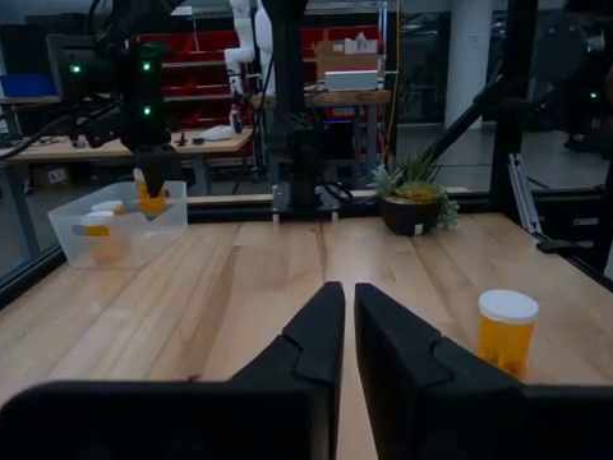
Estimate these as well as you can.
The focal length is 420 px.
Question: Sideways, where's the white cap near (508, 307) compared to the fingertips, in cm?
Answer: right: 14.6 cm

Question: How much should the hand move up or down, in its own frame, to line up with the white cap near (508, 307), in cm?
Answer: down: 11.7 cm

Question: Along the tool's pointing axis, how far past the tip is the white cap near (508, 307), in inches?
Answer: 7.9 in

